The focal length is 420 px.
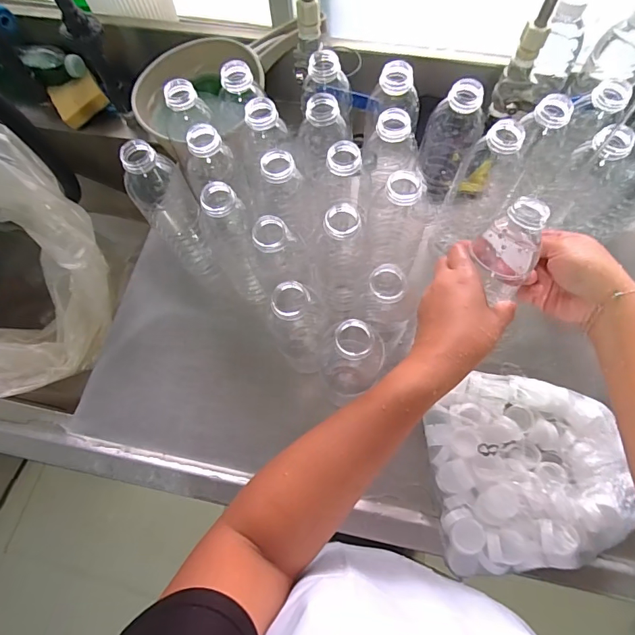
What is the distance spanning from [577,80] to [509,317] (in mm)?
362

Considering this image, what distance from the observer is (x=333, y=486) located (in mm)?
314

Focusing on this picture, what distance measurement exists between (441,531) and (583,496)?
0.481 ft

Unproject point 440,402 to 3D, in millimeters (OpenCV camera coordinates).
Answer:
(141, 98, 487)

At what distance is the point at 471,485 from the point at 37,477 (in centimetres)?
143.6

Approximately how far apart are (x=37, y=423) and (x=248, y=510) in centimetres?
35.9

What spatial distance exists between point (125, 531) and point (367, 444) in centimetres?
169.2

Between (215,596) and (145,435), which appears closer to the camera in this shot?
(215,596)

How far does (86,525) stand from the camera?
5.035 ft

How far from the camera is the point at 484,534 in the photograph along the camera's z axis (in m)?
0.426

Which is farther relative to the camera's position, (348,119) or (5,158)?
(5,158)

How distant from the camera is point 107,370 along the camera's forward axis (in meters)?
0.539

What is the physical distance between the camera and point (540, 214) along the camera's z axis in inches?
13.94

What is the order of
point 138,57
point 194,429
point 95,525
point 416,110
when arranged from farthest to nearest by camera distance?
1. point 95,525
2. point 138,57
3. point 194,429
4. point 416,110

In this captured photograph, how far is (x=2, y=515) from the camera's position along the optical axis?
1.304m

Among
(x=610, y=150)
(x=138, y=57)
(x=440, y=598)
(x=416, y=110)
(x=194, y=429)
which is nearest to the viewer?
(x=440, y=598)

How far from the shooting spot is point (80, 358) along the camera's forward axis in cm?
61.3

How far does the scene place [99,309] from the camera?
588 millimetres

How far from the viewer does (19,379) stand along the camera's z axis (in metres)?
0.571

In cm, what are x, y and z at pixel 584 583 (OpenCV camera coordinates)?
(26.9, 26.8, 42.8)

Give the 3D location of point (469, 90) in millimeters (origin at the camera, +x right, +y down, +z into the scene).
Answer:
(150, -224, 418)

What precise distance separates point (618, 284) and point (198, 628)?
15.50 inches

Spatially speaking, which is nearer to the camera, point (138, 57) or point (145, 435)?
point (145, 435)
